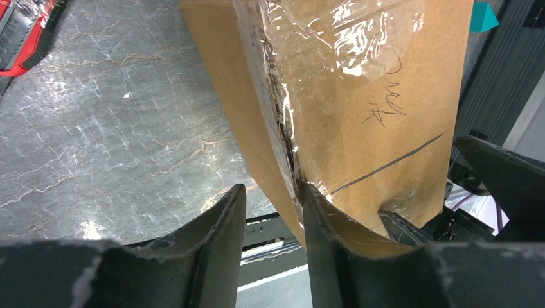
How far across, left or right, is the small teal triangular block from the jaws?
right: 27.0 cm
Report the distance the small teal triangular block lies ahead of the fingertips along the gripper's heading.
27.2 cm
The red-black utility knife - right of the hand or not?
no
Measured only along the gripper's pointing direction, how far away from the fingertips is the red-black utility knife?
9.7 cm
